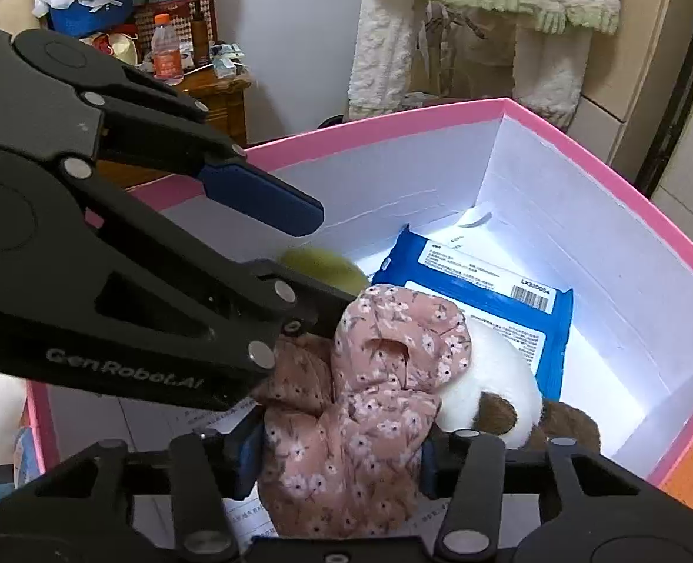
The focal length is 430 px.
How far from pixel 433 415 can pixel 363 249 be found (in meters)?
0.187

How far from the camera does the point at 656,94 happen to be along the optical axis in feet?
2.623

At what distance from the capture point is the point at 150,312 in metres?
0.080

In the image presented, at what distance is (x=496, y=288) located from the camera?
10.46 inches

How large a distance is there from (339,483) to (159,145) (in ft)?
0.402

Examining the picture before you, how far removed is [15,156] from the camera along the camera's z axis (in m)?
0.073

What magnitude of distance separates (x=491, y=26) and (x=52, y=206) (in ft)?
4.112

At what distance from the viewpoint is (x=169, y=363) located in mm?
75

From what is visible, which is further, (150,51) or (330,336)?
(150,51)

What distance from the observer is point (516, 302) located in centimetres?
25.9

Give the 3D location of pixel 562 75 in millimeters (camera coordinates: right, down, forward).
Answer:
(525, -515, 895)

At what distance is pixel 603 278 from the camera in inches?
9.49

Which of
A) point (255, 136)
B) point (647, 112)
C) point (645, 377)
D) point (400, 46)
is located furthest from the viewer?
point (255, 136)

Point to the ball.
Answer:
[325,269]

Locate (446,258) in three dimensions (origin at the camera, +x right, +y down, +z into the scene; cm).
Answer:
(6.5, -1.5, 28.1)

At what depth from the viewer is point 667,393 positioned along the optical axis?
0.693 ft

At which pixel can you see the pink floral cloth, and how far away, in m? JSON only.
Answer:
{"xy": [359, 414], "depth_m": 0.111}

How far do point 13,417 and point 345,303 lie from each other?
0.583 meters

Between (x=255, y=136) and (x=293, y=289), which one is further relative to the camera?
(x=255, y=136)
